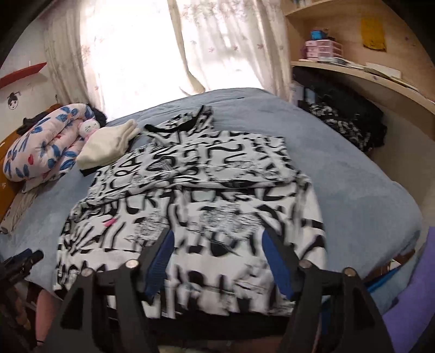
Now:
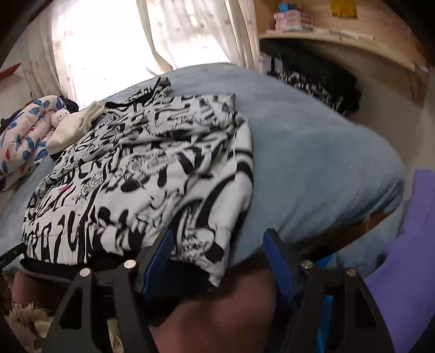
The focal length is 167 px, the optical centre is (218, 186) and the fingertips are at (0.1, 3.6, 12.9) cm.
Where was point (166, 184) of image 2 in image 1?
[259, 252]
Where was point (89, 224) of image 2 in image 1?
[178, 285]
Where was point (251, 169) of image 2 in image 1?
[325, 241]
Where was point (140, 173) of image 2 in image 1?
[225, 235]
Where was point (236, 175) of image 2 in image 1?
[316, 248]
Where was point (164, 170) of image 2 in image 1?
[253, 235]
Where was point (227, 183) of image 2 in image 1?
[307, 253]
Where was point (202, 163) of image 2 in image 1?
[287, 232]
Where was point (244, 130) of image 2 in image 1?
[313, 196]
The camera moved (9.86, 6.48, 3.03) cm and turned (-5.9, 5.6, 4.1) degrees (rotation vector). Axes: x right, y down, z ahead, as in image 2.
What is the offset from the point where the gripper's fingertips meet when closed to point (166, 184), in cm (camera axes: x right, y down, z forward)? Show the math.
Same point in image 1: (259, 252)
Lens distortion: too large to triangulate
Depth ≈ 18.1 cm
Right of the camera ≈ -5.8 cm
Down from the camera ≈ -0.2 cm
From the fingertips = (right, down, depth) − fingertips = (-5.8, -0.2, 18.1) − (0.1, 3.6, 12.9) = (-5.9, -3.8, 5.2) cm
Would closing now pinch that exact spot? no
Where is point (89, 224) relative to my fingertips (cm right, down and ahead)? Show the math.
Same point in image 1: (178, 285)
Lens distortion: too large to triangulate
Depth ≈ 16.2 cm
Right of the camera ≈ -16.3 cm
Down from the camera ≈ 4.8 cm
From the fingertips = (right, down, depth) − fingertips = (-16.3, 4.8, 16.2) − (0.1, 3.6, 12.9) = (-16.4, 1.2, 3.3) cm
Would closing now pinch that exact spot? no
